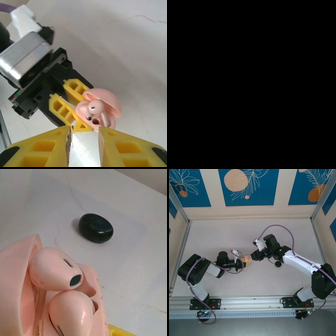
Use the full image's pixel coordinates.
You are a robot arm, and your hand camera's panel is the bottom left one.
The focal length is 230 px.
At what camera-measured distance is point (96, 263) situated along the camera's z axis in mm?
270

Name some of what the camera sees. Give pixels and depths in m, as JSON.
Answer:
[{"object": "small black round case", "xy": [95, 228], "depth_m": 0.294}]

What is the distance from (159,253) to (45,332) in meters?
0.317

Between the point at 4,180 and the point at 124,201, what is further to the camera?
the point at 124,201

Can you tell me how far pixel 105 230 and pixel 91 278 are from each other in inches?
8.71

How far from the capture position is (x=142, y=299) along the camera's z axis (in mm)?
255

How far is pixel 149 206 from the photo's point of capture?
19.49 inches

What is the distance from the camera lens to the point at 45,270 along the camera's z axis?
0.065m

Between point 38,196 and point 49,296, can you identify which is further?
point 38,196

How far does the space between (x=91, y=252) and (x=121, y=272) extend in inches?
1.73

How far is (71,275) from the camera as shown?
0.066 meters

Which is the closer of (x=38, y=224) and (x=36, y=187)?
(x=38, y=224)

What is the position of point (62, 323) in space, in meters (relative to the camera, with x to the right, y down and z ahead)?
(-0.006, 0.019, 0.061)

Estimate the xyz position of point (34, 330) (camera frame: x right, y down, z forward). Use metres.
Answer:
(-0.014, 0.023, 0.065)

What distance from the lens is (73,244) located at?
0.281 meters

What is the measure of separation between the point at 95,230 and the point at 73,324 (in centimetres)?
23.8

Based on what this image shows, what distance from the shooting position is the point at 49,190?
366 millimetres

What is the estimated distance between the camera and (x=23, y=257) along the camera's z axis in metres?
0.069
